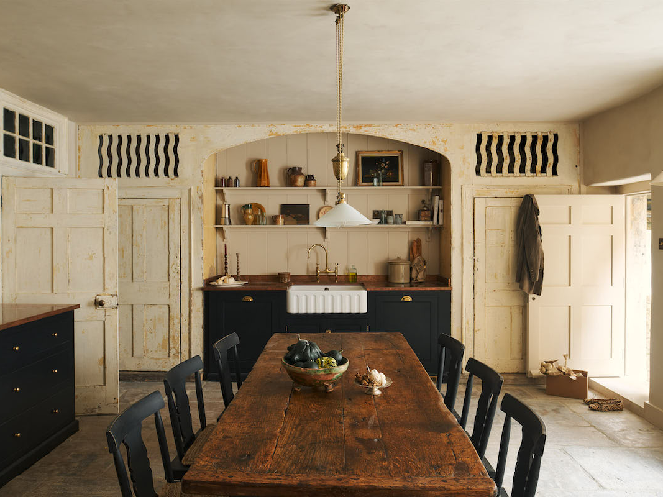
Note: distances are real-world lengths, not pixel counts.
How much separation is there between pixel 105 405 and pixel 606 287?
16.6 feet

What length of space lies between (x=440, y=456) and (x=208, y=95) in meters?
3.67

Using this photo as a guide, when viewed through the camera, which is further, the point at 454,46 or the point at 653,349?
the point at 653,349

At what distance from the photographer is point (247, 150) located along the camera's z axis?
590 cm

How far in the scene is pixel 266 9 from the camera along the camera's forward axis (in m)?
2.65

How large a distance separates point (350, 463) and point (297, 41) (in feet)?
8.42

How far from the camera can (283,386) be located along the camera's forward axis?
2451 millimetres

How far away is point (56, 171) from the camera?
4924 millimetres

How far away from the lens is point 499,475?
2.07 meters

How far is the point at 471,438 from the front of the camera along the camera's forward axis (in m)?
2.65

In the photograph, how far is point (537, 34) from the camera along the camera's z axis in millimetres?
2983

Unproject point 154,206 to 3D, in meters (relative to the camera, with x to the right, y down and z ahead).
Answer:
(-1.97, -0.47, 5.33)

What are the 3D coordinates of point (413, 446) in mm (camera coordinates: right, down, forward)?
(299, 723, 1748)

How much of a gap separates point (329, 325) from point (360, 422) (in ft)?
10.6

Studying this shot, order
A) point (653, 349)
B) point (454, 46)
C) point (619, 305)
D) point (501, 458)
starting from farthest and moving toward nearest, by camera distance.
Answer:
point (619, 305) > point (653, 349) > point (454, 46) > point (501, 458)

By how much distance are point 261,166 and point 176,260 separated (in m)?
1.49

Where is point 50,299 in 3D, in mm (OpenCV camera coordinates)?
(-2430, 438, 4148)

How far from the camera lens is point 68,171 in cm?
514

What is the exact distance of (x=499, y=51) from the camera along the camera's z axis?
3.26 m

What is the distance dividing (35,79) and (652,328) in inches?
218

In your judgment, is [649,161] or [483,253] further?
[483,253]

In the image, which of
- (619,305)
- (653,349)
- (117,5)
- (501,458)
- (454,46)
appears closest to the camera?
(501,458)
